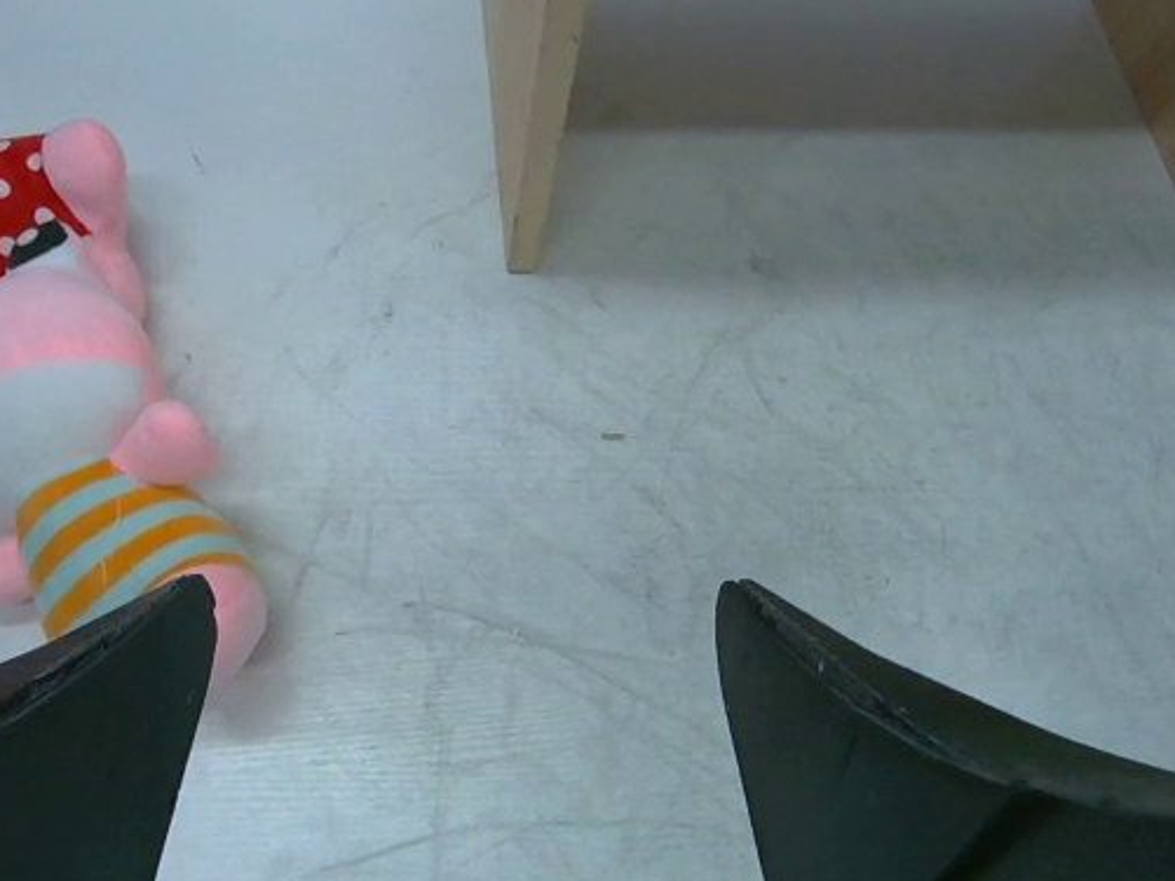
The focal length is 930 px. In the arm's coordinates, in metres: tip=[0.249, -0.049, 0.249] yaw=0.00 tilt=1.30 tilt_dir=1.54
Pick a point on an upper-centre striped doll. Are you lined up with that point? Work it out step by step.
Upper-centre striped doll: at (48, 434)
Going straight down, the gripper lands at: (443, 773)
Gap right in the picture ~ -0.142 m
Gap up in the picture ~ 0.100 m
Picture right, in the arm's axes = (cos(yaw), sin(yaw)) = (cos(0.00), sin(0.00)) = (1.000, 0.000)
Picture up, in the arm's axes = (-sin(yaw), cos(yaw)) = (0.000, 1.000)
Move = gap right * picture right + gap up * picture up = -0.142 * (1.000, 0.000) + 0.100 * (0.000, 1.000) = (-0.142, 0.100) m
Goal = tip + move = (0.249, -0.049) + (-0.142, 0.100) = (0.107, 0.051) m
Distance to move = sqrt((-0.142)**2 + 0.100**2) = 0.174 m
Lined up (within 0.02 m)? 0.174 >= 0.02, so no
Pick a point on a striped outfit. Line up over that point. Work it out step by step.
Striped outfit: at (106, 537)
Going straight down, the gripper lands at: (443, 773)
Gap right in the picture ~ -0.119 m
Gap up in the picture ~ 0.066 m
Picture right, in the arm's axes = (cos(yaw), sin(yaw)) = (cos(0.00), sin(0.00)) = (1.000, 0.000)
Picture up, in the arm's axes = (-sin(yaw), cos(yaw)) = (0.000, 1.000)
Move = gap right * picture right + gap up * picture up = -0.119 * (1.000, 0.000) + 0.066 * (0.000, 1.000) = (-0.119, 0.066) m
Goal = tip + move = (0.249, -0.049) + (-0.119, 0.066) = (0.130, 0.017) m
Distance to move = sqrt((-0.119)**2 + 0.066**2) = 0.136 m
Lined up before moving (within 0.02 m)? 0.136 >= 0.02, so no
